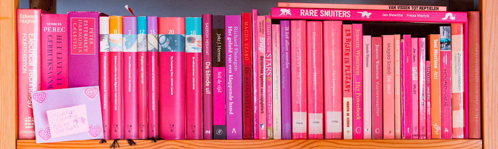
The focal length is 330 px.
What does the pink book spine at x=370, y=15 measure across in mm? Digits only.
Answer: 15
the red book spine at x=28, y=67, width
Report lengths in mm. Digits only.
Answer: 37
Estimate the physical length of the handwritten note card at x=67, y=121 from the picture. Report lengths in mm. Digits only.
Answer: 63
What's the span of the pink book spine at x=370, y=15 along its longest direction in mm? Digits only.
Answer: 331
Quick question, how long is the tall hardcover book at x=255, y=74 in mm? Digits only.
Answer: 217
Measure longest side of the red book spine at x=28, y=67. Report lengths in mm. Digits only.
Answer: 209
